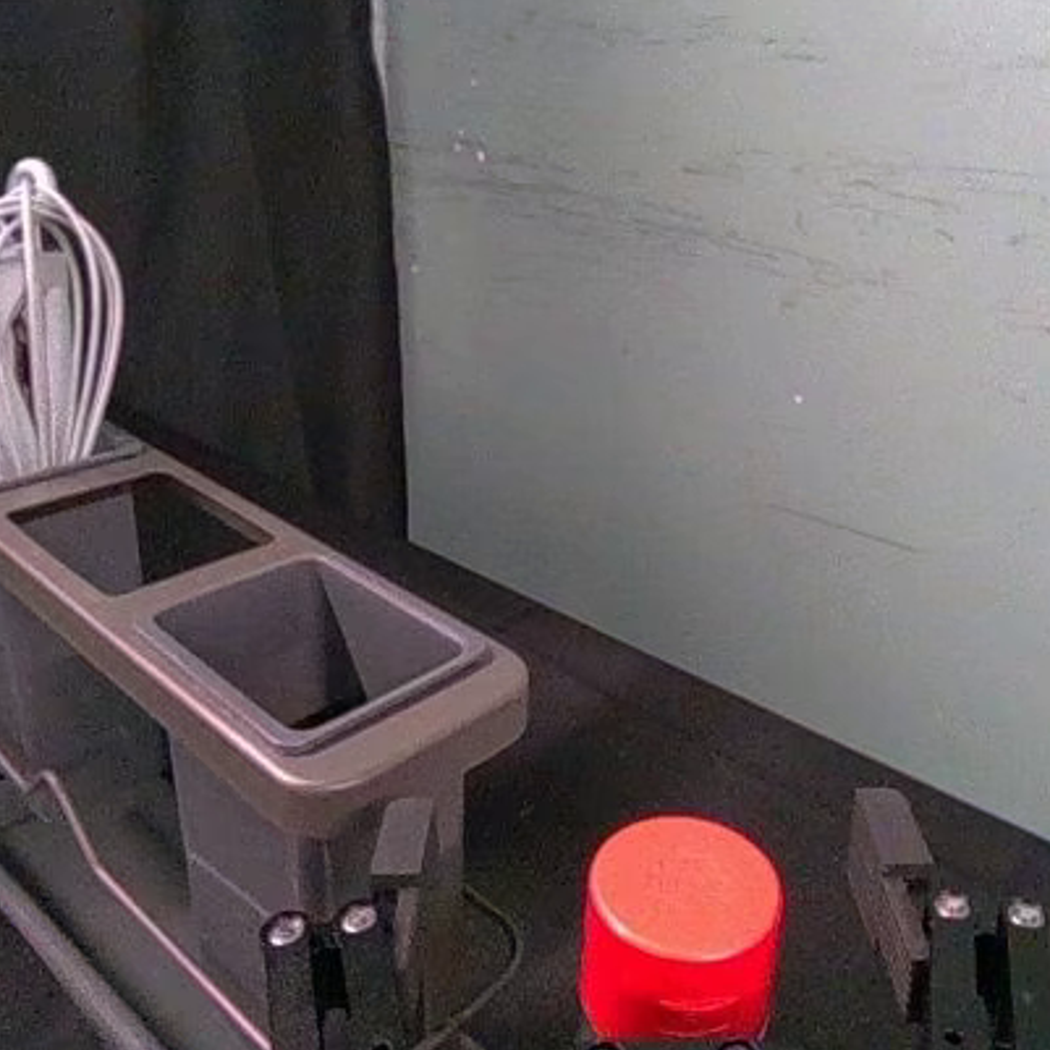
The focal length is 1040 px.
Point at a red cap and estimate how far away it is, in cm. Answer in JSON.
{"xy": [682, 928], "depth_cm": 14.2}
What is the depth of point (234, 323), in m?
0.96
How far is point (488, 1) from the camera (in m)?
0.83
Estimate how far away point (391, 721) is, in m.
0.20
